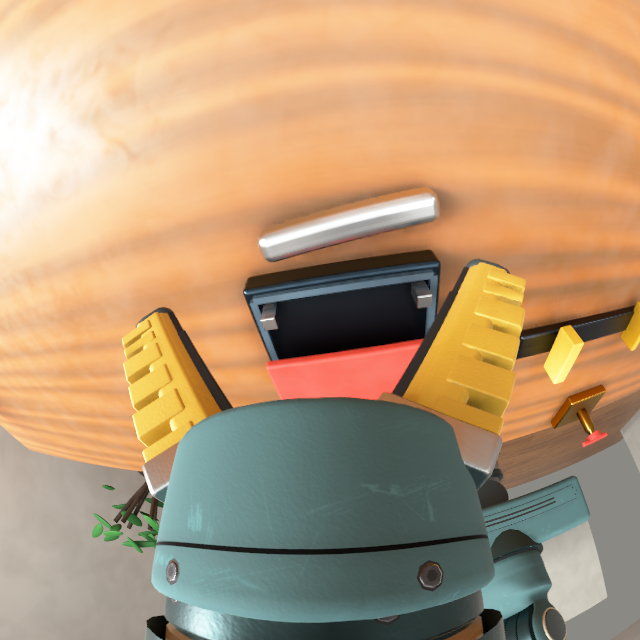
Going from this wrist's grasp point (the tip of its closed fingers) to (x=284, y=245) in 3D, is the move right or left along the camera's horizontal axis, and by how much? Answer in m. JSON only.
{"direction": "left", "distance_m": 0.021}

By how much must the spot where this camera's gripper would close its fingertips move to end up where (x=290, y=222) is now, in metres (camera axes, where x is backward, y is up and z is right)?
(-0.066, 0.059, -0.018)

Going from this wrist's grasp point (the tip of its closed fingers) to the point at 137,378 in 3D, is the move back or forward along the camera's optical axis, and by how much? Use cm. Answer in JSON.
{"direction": "back", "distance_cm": 3.4}

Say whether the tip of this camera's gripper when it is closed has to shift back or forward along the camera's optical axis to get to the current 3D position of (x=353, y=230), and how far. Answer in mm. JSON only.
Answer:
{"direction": "forward", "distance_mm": 60}

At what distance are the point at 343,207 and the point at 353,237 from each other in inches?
0.78

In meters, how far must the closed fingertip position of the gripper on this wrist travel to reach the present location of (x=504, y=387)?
0.07

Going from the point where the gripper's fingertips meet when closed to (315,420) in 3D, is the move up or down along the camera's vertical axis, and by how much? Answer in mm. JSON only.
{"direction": "down", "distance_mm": 17}

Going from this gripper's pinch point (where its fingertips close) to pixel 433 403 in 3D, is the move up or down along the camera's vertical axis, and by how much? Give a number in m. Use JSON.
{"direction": "down", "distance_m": 0.021}

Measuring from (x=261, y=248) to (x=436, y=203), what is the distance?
4.42 inches

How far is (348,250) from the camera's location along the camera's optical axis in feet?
0.69

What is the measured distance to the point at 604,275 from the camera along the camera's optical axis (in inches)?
8.64

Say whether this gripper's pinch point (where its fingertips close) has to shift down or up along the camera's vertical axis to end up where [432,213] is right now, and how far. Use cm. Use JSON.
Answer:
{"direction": "up", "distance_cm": 6.2}

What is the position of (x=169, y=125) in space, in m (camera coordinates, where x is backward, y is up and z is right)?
(-0.147, 0.122, -0.094)

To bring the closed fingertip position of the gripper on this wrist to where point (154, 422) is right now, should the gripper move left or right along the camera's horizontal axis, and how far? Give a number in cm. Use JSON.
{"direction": "left", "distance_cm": 4.1}

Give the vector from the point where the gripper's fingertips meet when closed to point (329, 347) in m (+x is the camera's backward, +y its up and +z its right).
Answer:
(-0.122, -0.024, 0.008)

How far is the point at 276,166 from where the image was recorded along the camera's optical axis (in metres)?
0.17

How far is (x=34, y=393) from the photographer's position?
34.2 centimetres

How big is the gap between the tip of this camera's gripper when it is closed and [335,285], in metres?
0.08

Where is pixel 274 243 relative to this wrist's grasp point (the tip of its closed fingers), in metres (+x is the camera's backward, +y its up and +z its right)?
(-0.065, 0.045, -0.027)

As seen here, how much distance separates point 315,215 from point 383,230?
4.3 centimetres
